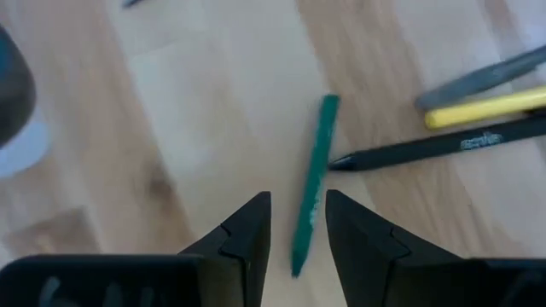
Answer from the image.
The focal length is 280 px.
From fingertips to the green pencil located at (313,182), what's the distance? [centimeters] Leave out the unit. 2.5
